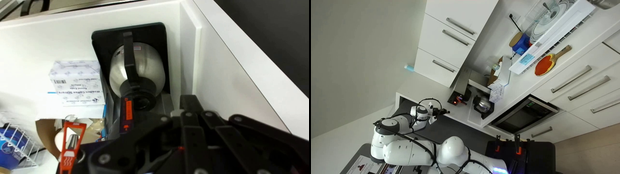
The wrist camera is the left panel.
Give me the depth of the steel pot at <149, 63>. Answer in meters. roughly 0.501 m
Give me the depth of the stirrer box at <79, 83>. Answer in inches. roughly 21.8 in
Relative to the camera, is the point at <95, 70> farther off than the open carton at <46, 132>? no
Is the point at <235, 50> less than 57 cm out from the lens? yes
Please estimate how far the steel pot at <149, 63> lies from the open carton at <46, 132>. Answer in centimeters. roughly 52.4 cm
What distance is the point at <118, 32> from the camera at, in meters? roughly 0.509 m
